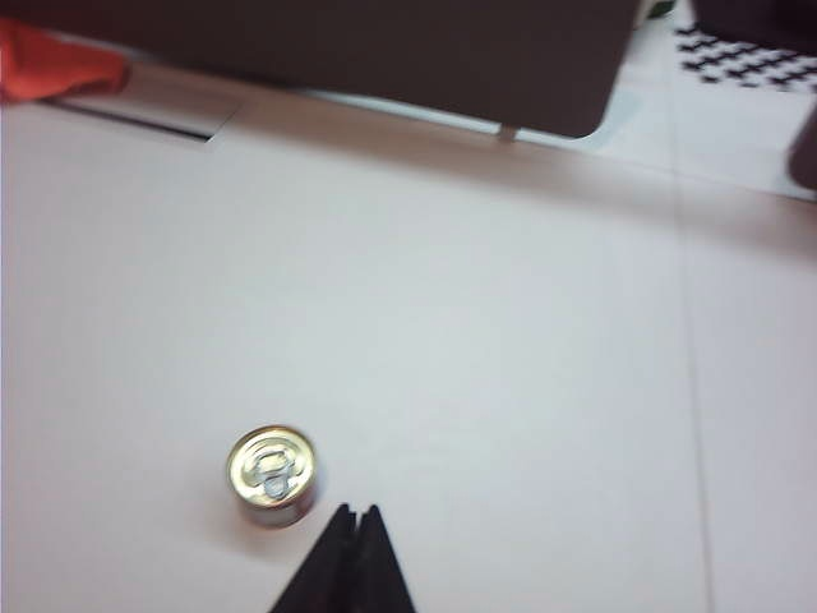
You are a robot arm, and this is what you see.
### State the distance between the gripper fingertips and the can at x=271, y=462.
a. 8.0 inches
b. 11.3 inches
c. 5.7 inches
b

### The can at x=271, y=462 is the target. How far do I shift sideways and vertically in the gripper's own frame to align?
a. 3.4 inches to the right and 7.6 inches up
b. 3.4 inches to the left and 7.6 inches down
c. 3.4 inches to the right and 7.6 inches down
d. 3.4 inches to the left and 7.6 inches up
b

